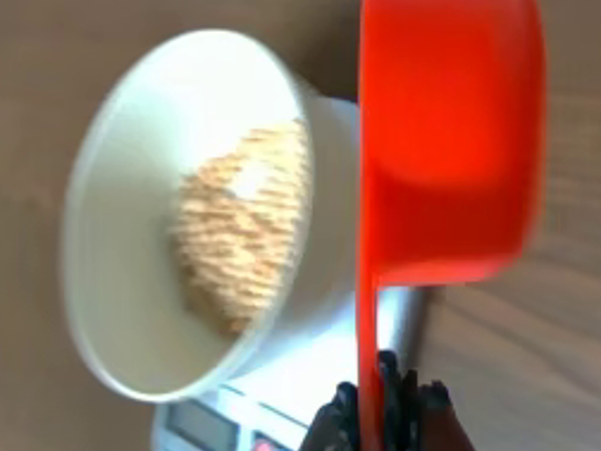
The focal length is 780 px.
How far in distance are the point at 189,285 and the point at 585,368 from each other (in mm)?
207

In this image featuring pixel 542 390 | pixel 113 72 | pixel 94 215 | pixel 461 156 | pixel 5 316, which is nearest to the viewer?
pixel 461 156

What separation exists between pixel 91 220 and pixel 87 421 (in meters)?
0.195

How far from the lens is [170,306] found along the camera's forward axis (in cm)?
41.3

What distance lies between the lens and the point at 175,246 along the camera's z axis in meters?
0.429

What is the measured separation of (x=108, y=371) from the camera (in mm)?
366

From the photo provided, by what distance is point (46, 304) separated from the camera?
1.997 feet

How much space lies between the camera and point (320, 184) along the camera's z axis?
305mm

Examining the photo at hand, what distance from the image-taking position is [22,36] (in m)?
0.719

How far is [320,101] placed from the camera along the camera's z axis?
13.48 inches

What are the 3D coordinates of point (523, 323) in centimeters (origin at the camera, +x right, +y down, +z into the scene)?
(9.8, 4.3, 33.5)

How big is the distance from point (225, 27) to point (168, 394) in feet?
0.876

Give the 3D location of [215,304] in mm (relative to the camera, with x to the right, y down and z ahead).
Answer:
(-42, 39, 403)

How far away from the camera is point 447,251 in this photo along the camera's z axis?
4.02 inches

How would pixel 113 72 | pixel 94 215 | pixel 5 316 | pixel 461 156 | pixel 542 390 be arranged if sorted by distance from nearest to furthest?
pixel 461 156 → pixel 542 390 → pixel 94 215 → pixel 113 72 → pixel 5 316

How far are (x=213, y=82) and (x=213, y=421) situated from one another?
18.3 centimetres

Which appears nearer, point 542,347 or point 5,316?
point 542,347

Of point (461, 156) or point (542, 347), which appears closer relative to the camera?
point (461, 156)

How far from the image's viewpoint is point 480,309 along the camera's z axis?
35.1 cm

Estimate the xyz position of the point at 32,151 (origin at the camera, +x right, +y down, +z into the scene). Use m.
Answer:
(-0.223, -0.063, 0.667)

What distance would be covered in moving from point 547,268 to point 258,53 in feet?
0.510

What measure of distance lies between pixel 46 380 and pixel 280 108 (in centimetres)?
32.0

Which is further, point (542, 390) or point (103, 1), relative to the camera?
point (103, 1)
